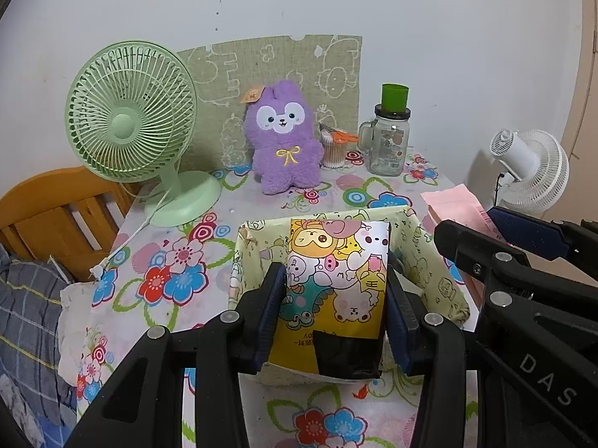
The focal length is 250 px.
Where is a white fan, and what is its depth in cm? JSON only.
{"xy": [533, 156], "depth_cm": 56.3}
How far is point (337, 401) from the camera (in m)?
0.19
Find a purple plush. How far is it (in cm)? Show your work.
Pixel: (288, 154)
Opposite edges: (251, 144), (312, 130)
Size in the image = √((312 - 251)² + (144 - 130)²) = 63 px
Real size ≈ 11.9 cm
Distance from the camera = focal length × real size / size in the image = 250 × 11.9 / 63 = 47.2 cm
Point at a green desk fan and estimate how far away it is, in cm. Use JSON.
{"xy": [130, 109], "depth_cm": 23.1}
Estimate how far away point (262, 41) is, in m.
0.42
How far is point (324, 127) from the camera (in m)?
0.54
